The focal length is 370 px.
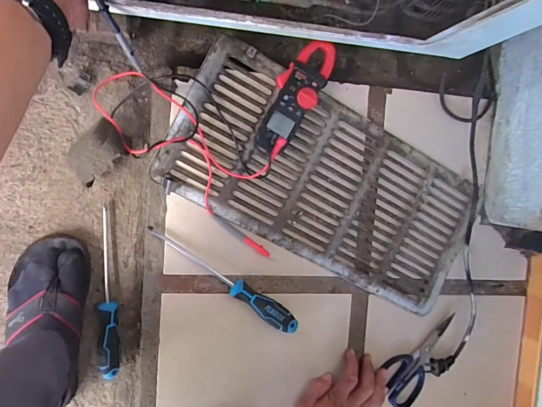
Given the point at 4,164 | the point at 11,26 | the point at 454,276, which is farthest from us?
the point at 454,276

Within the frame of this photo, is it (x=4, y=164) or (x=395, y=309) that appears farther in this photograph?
(x=395, y=309)

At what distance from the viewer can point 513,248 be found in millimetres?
661

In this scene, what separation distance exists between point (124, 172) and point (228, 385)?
36.2 cm

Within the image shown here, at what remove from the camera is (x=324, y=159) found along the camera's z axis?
1.830 ft

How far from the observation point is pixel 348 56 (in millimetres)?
603

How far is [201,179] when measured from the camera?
20.15 inches

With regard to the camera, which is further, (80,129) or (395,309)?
(395,309)

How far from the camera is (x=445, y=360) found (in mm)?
640

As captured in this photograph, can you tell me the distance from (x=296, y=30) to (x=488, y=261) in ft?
1.698

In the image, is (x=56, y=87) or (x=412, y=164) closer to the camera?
(x=56, y=87)

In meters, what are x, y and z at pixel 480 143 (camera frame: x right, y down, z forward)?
(0.352, -0.101, 0.654)

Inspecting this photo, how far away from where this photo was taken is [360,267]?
58.8cm

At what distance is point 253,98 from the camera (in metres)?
0.525

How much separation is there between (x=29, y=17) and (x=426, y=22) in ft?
1.627

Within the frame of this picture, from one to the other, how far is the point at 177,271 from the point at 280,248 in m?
0.155

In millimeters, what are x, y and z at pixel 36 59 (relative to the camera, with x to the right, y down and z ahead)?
(-202, -124, 300)

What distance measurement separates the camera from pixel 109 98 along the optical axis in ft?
1.657

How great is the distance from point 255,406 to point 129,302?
25.7cm

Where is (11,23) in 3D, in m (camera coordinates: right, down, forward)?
(-0.204, -0.141, 0.271)

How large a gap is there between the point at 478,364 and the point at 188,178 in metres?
0.673

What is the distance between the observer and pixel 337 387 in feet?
1.874

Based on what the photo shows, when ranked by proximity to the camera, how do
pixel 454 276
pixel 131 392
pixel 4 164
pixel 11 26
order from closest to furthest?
pixel 11 26
pixel 4 164
pixel 131 392
pixel 454 276
